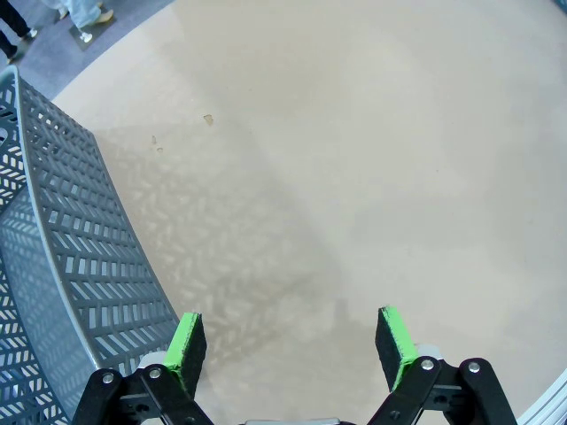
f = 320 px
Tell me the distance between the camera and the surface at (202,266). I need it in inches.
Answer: 10.2
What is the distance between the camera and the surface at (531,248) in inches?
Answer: 8.8
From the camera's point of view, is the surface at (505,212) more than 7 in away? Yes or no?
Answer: yes
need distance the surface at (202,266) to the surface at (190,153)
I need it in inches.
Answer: 4.0
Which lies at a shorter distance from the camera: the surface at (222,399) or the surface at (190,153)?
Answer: surface at (222,399)
